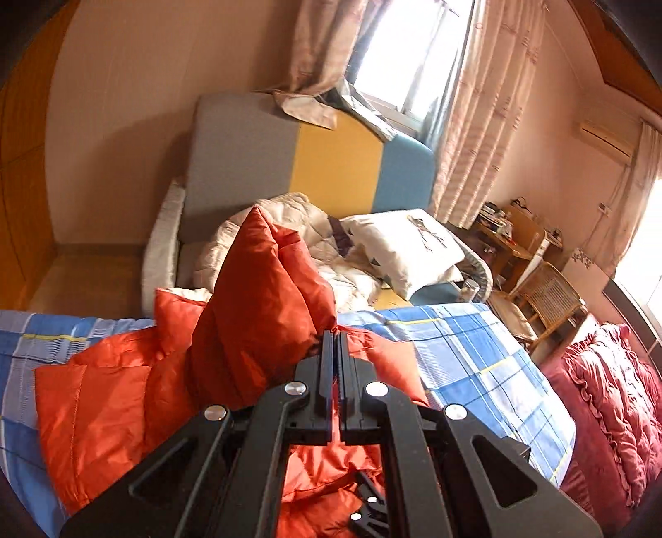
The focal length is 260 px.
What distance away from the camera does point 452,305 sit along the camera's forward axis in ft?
2.08

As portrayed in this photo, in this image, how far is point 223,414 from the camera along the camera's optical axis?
62mm

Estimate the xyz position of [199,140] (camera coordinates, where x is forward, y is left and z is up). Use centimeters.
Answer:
(68.9, 43.8, 45.4)

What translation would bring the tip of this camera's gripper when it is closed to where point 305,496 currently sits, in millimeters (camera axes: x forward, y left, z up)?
(50, 23, -179)

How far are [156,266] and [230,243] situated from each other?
0.771ft

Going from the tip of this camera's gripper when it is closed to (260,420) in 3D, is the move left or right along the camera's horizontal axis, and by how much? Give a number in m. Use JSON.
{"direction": "left", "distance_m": 0.019}

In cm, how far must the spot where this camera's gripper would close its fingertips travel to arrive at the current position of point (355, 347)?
24.6

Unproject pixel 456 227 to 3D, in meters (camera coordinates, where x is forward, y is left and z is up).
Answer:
(1.540, -0.841, 0.328)

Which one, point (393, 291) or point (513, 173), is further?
point (513, 173)

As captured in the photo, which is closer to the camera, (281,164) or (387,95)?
(281,164)

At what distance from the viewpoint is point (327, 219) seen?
0.89 m

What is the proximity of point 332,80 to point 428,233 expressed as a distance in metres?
0.69

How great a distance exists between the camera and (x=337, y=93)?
0.85m

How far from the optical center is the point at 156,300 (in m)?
0.27

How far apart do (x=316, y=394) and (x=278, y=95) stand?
0.98m

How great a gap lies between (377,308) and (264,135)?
68.7cm

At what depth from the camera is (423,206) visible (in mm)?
1229

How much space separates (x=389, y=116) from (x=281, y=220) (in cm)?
93.2

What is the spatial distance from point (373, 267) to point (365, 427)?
764mm

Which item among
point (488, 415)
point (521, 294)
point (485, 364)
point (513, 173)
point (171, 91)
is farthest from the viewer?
point (513, 173)

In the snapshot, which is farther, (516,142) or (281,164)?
(516,142)

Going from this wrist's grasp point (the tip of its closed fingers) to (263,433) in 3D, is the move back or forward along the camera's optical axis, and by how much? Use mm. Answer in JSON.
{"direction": "back", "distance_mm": 75}

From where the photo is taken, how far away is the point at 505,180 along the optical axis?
167.1 cm

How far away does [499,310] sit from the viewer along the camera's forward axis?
109.8 centimetres

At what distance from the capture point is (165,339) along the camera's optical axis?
254 millimetres

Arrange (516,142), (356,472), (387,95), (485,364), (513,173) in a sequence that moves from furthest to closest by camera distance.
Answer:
1. (513,173)
2. (516,142)
3. (387,95)
4. (485,364)
5. (356,472)

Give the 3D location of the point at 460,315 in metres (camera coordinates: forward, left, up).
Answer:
(0.598, -0.337, -0.101)
